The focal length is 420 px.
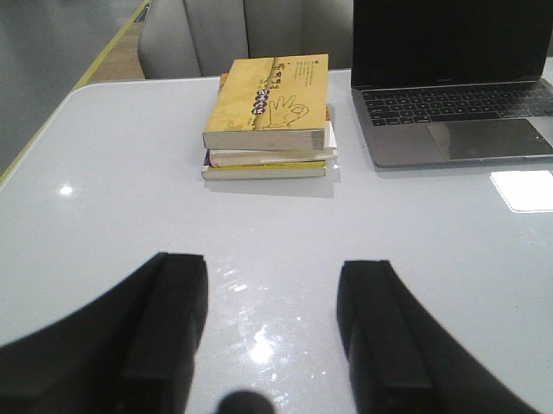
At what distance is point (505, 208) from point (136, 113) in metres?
0.53

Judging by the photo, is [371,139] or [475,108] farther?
[475,108]

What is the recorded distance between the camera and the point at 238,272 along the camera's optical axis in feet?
1.35

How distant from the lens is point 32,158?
1.932ft

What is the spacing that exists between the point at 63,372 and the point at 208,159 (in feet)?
1.55

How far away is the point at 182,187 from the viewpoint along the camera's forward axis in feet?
1.71

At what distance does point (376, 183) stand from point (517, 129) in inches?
8.45

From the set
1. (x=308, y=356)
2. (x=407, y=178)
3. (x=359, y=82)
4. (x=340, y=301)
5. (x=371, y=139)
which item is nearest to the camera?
(x=340, y=301)

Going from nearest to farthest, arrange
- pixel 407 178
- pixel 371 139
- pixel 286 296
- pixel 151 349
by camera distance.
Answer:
pixel 151 349
pixel 286 296
pixel 407 178
pixel 371 139

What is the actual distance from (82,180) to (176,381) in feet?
1.70

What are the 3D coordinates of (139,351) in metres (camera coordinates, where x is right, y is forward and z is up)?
(-0.026, 0.081, -0.031)

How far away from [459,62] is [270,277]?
47.2 cm

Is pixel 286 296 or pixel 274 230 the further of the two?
pixel 274 230

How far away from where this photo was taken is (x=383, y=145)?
550mm

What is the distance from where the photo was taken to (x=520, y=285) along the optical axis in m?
0.38

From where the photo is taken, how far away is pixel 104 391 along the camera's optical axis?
0.07m

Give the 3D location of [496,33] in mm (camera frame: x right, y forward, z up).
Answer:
(326, 636, 231)

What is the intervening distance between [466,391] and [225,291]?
1.124ft

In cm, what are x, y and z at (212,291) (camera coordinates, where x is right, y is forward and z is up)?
(-6.1, 39.6, -9.7)

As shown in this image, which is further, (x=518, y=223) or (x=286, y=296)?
(x=518, y=223)

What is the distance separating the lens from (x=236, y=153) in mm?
509

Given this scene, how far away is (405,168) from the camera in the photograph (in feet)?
1.72

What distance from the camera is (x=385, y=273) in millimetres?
105
